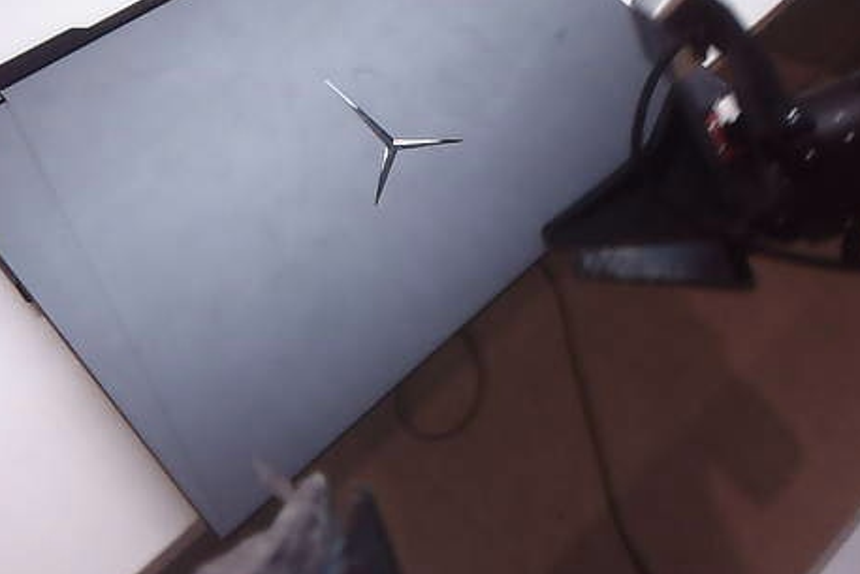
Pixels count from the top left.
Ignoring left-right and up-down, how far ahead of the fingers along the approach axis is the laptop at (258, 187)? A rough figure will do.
31 centimetres.
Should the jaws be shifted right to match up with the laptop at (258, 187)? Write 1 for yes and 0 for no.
0
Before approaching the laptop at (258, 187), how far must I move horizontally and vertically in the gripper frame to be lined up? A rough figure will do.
7 centimetres to the left; 13 centimetres down.
